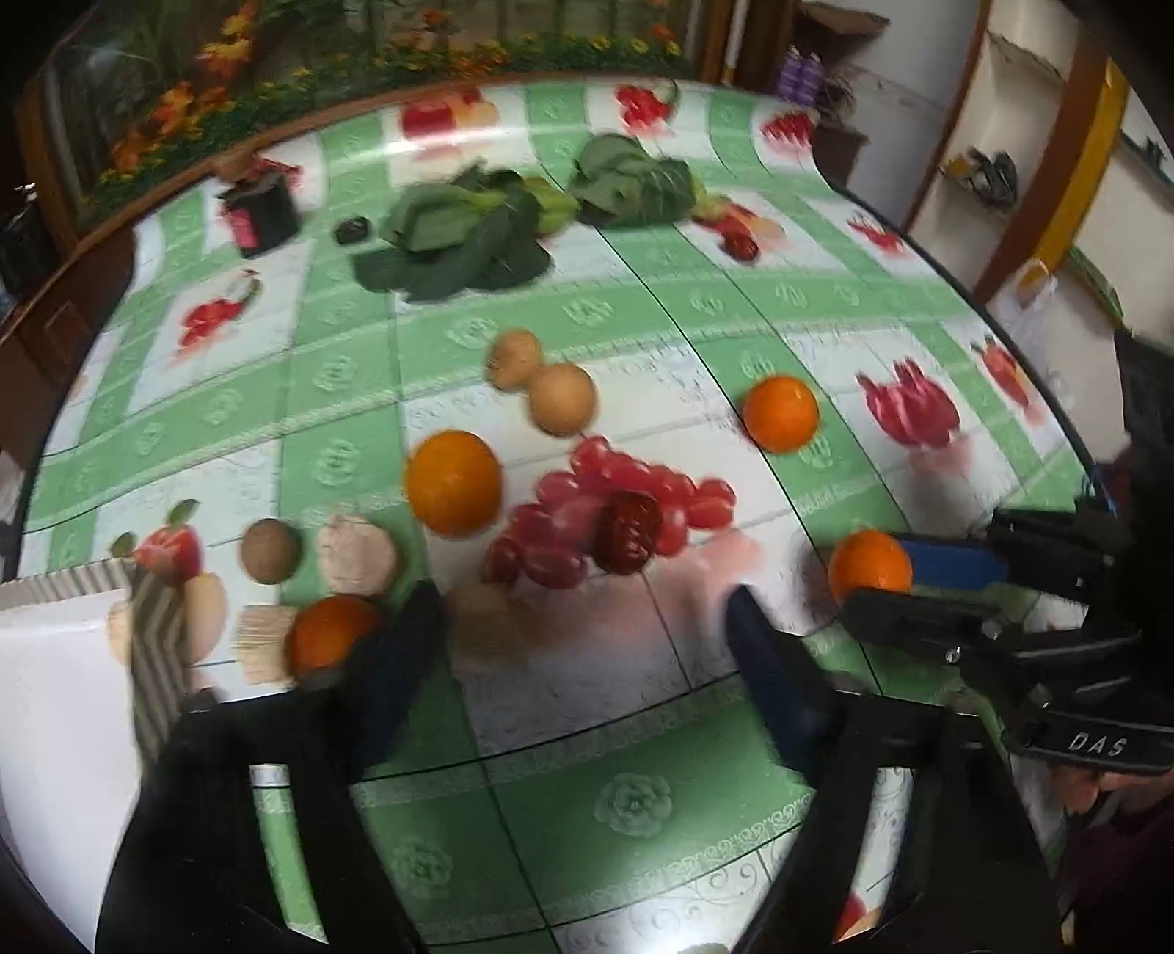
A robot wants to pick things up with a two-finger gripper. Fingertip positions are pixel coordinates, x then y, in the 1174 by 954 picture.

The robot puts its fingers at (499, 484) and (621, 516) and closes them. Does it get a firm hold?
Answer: No

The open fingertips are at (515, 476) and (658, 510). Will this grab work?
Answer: No

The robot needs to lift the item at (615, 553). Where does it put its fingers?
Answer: [[564, 518], [683, 562]]

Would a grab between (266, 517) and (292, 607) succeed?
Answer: Yes

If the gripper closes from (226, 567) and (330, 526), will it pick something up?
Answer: Yes

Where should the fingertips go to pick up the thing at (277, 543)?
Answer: [[277, 514], [293, 604]]

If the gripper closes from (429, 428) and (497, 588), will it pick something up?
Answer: Yes

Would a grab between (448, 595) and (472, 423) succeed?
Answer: Yes

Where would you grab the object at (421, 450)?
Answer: [[386, 525], [533, 476]]

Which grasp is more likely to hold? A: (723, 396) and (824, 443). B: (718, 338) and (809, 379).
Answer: A

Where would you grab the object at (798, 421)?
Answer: [[719, 393], [825, 466]]

